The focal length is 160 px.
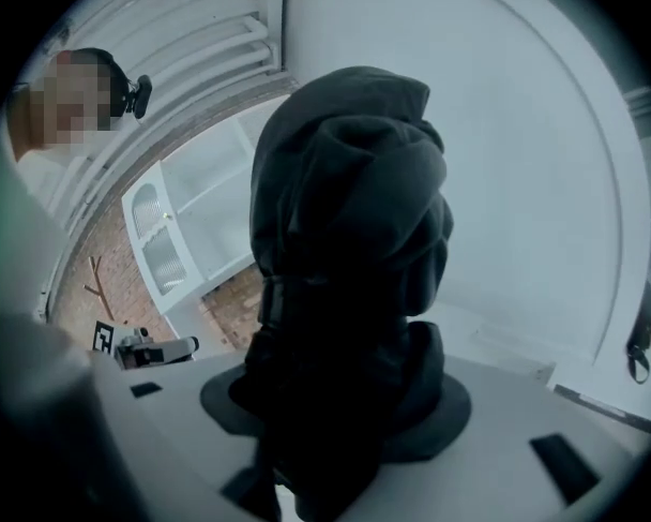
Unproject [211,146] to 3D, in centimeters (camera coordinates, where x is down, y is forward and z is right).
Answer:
(-57.8, 62.6, -58.0)

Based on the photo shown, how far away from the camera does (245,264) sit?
0.72 meters

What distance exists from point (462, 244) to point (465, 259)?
0.07m

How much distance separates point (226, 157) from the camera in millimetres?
758

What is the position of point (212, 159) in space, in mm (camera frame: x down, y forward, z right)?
(-556, 704, -621)

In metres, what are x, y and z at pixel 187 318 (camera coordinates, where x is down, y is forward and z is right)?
(0.276, 0.626, -0.667)

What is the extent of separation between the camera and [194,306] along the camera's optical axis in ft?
2.36

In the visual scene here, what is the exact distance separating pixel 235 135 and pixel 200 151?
0.19 metres

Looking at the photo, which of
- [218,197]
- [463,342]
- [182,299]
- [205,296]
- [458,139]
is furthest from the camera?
[205,296]

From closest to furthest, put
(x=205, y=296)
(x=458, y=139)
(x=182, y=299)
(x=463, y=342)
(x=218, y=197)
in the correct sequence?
(x=463, y=342) < (x=458, y=139) < (x=182, y=299) < (x=218, y=197) < (x=205, y=296)

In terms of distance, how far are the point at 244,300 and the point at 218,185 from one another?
1.981 feet

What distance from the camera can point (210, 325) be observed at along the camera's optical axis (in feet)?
2.47

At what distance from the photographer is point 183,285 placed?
1.685 ft

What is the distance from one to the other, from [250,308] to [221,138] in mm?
914

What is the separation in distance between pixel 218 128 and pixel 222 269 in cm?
66.3

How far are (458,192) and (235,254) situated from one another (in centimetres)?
103.1

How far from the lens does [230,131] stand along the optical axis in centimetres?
61.4

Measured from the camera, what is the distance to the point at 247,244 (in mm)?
788

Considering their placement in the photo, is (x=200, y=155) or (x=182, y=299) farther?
(x=200, y=155)

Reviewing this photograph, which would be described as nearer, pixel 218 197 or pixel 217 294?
pixel 218 197

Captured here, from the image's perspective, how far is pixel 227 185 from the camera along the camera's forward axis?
23.43 inches

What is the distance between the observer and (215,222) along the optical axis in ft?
2.49

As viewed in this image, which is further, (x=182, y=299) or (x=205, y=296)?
(x=205, y=296)
